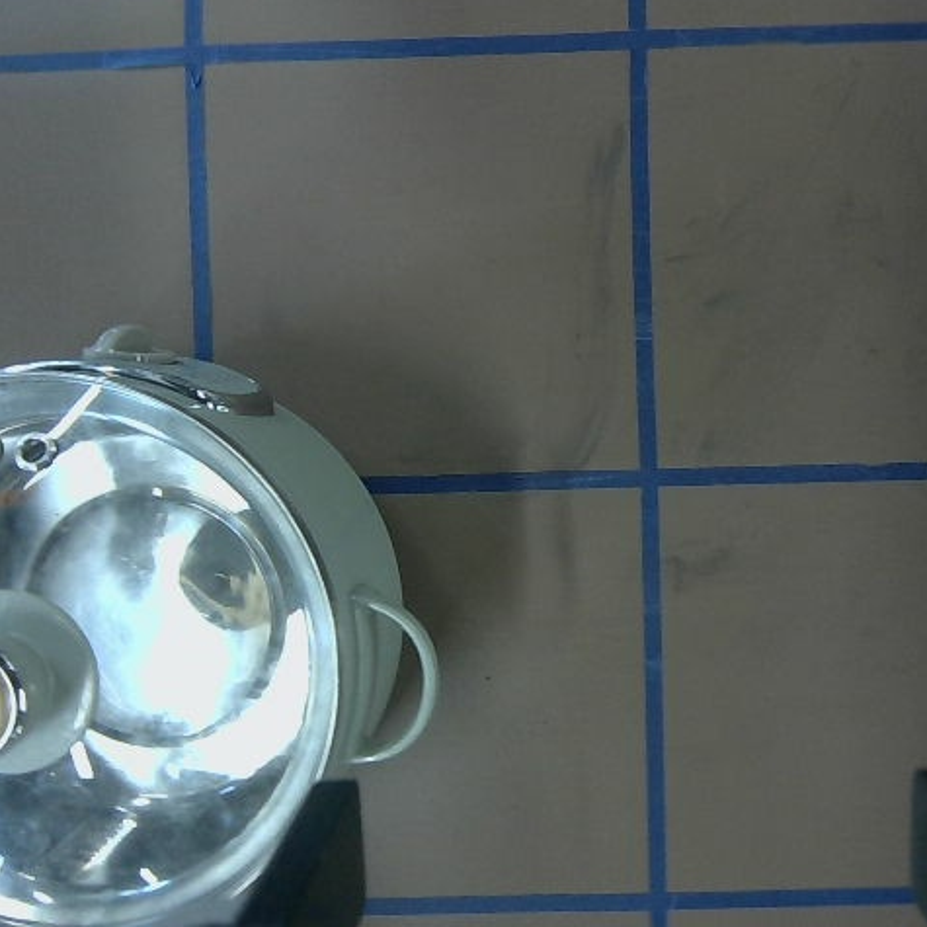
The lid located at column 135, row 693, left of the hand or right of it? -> left
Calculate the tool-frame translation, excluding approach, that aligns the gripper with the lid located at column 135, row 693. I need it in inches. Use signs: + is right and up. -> [-8.8, -3.3]
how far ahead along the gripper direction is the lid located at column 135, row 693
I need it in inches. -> 11.0
